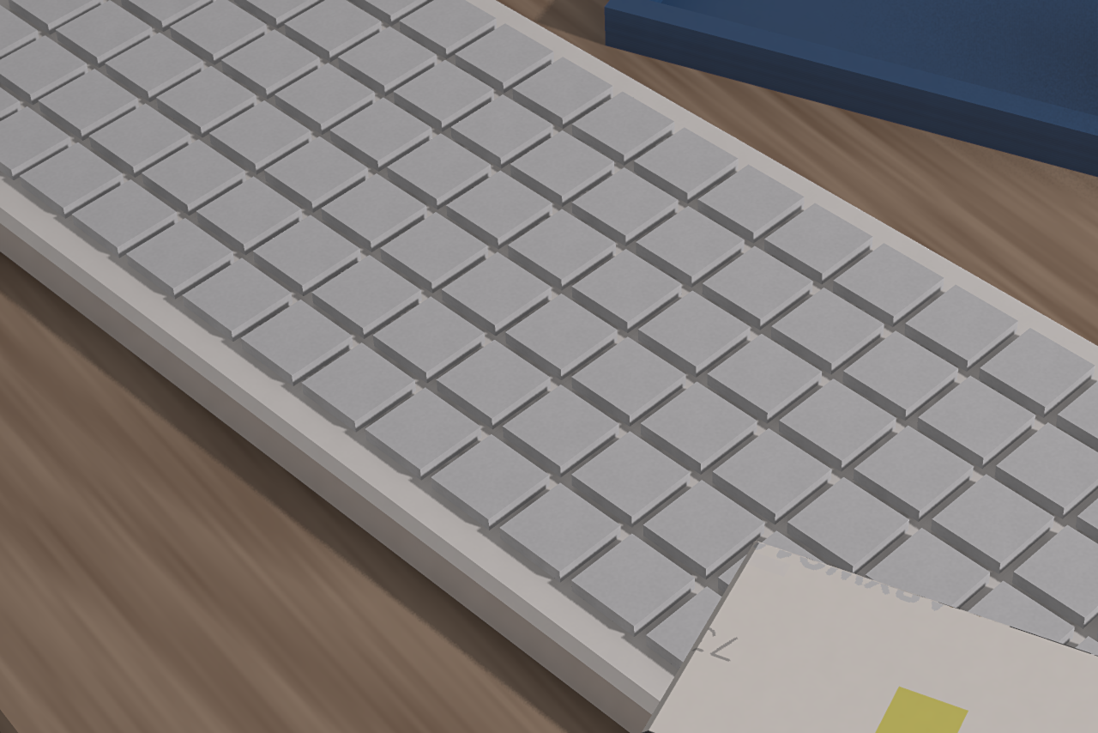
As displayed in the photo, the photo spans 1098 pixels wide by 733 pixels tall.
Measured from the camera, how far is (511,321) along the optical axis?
524mm

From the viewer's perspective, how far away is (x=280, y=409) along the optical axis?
20.06 inches

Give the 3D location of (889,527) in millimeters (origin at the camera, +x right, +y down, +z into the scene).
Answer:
(63, 30, 476)

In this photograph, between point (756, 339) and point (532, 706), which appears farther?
point (756, 339)

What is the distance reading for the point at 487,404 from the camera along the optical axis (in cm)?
50.4

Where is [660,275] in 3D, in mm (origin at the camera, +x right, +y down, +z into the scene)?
(23, -19, 530)

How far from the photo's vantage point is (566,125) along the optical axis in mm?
571

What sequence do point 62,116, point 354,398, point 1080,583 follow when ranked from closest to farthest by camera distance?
point 1080,583 → point 354,398 → point 62,116

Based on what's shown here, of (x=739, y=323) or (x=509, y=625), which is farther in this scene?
(x=739, y=323)

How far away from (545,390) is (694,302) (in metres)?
0.038

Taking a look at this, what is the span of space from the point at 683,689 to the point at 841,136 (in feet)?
1.130

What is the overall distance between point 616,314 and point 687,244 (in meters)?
0.026

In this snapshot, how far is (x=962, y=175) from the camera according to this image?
576 mm

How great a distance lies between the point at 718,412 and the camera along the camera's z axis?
1.641ft

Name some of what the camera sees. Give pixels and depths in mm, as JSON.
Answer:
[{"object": "keyboard", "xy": [542, 321], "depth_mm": 521}]

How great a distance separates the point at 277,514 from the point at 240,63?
12.8cm

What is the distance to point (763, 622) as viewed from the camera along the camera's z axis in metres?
0.264

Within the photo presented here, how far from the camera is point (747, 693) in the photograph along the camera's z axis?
0.844 feet
